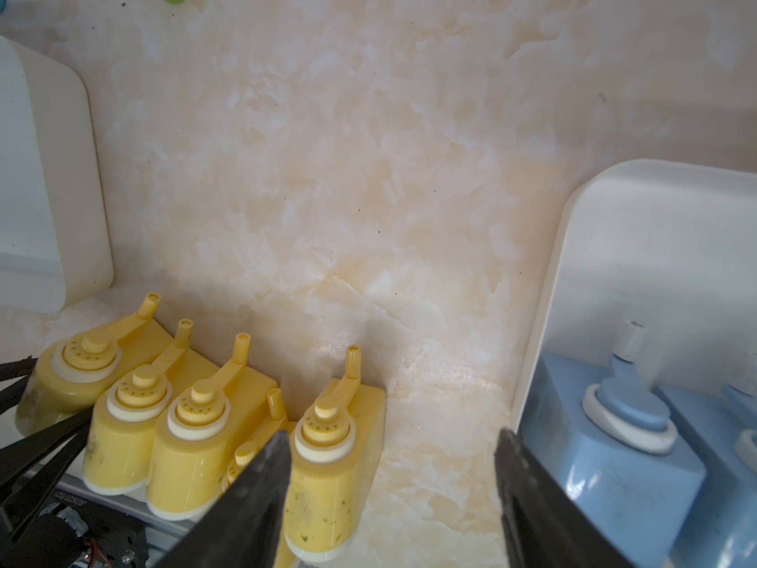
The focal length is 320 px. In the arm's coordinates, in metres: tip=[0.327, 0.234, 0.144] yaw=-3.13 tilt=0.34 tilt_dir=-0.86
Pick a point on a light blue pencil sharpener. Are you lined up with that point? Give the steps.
Light blue pencil sharpener: pixel (597, 427)
Going straight down, the gripper lands at: (437, 311)
Gap right in the picture ≈ 0.080 m
Gap up in the picture ≈ -0.023 m
Picture right, in the arm's axes = (cos(yaw), sin(yaw)) = (cos(-3.13), sin(-3.13)) = (-1.000, -0.012)
Picture up, in the arm's axes = (-sin(yaw), cos(yaw)) = (0.012, -1.000)
Move = gap right × picture right + gap up × picture up = 0.080 × (-1.000, -0.012) + (-0.023) × (0.012, -1.000) = (-0.080, 0.022) m
New position = tip + move = (0.327, 0.234) + (-0.080, 0.022) = (0.247, 0.256) m
Length of the move = √((-0.080)² + 0.022²) = 0.083 m
Lined up (within 0.02 m)? 0.083 ≥ 0.02, so no
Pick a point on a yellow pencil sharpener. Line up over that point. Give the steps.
Yellow pencil sharpener: pixel (86, 361)
Going straight down, the gripper lands at: (437, 311)
Gap right in the picture ≈ -0.222 m
Gap up in the picture ≈ -0.028 m
Picture right, in the arm's axes = (cos(yaw), sin(yaw)) = (cos(-3.13), sin(-3.13)) = (-1.000, -0.012)
Picture up, in the arm's axes = (-sin(yaw), cos(yaw)) = (0.012, -1.000)
Move = gap right × picture right + gap up × picture up = -0.222 × (-1.000, -0.012) + (-0.028) × (0.012, -1.000) = (0.222, 0.031) m
New position = tip + move = (0.327, 0.234) + (0.222, 0.031) = (0.549, 0.265) m
Length of the move = √(0.222² + 0.031²) = 0.224 m
Lined up before moving (within 0.02 m)? 0.224 ≥ 0.02, so no
